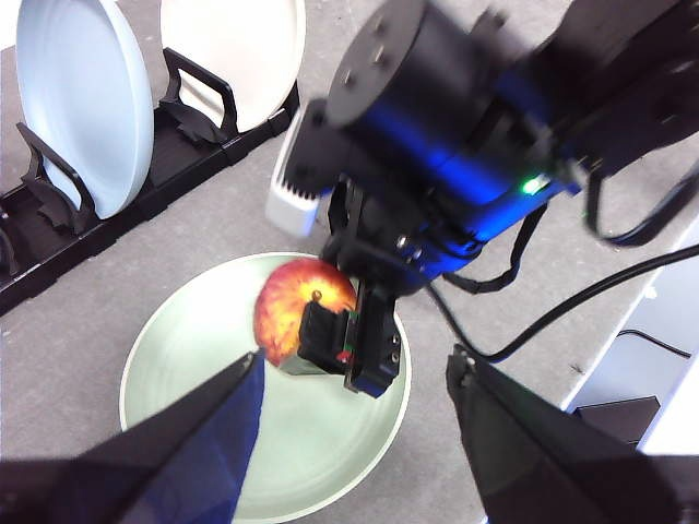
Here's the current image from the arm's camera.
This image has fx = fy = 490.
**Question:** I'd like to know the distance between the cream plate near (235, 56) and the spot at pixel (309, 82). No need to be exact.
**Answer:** 11 cm

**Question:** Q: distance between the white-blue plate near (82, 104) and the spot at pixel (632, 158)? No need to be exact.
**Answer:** 44 cm

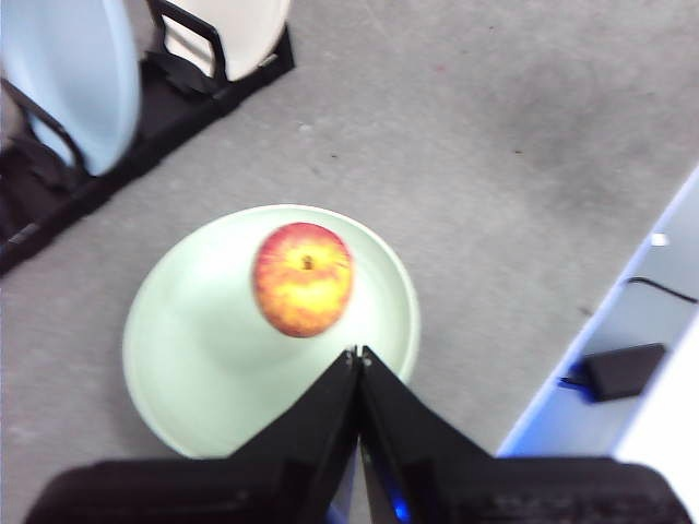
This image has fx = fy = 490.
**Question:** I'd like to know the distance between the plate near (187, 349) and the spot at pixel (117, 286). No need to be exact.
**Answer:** 9 cm

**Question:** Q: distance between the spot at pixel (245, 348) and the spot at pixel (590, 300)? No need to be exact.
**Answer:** 26 cm

